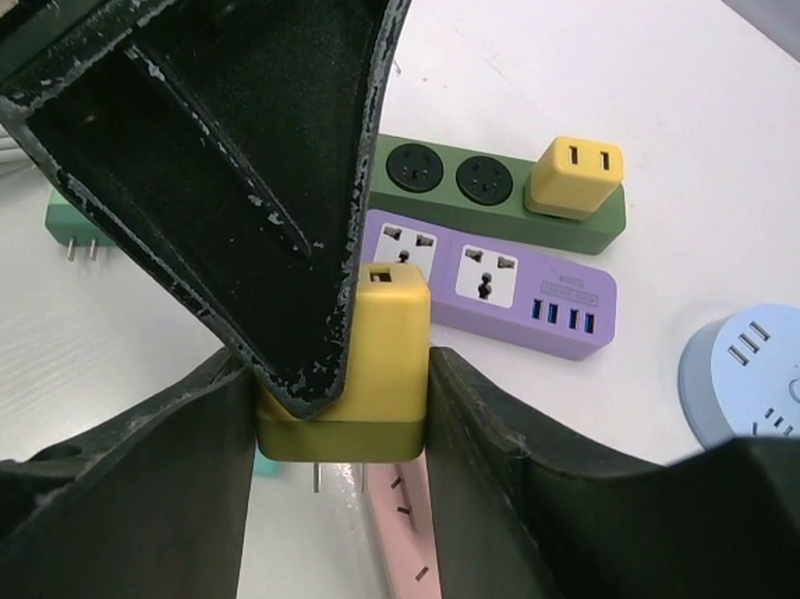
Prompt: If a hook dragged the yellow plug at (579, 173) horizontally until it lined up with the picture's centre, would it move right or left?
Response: Left.

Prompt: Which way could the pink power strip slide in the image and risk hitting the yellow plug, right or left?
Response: Right.

